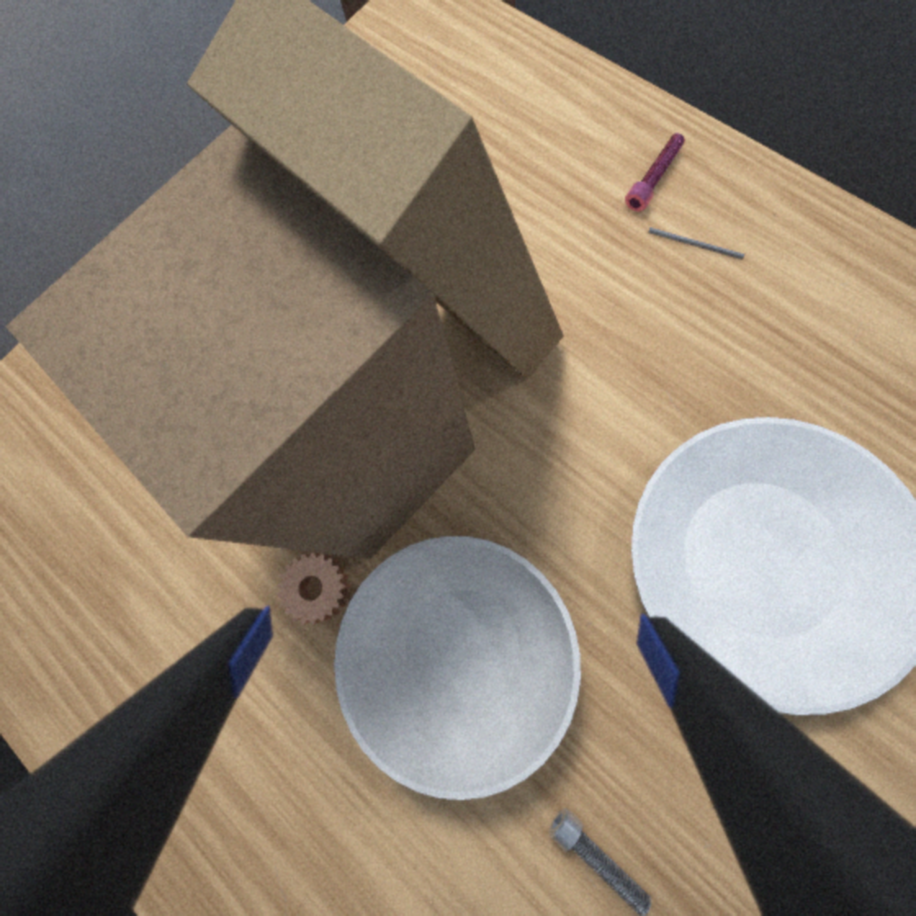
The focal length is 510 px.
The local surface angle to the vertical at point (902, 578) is 55 deg.
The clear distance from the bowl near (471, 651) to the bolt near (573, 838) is 4 cm.
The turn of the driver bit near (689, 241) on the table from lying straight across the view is 23 deg.
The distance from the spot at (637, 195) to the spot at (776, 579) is 24 cm.
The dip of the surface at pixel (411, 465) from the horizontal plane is 90 deg.
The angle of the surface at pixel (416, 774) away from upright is 15 deg.
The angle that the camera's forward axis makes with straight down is 14 deg.
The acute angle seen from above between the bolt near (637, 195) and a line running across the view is 56 deg.
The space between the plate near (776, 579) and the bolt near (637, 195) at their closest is 15 cm.
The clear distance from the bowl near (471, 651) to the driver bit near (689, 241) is 23 cm.
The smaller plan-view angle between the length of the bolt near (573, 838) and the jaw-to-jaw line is 39 deg.
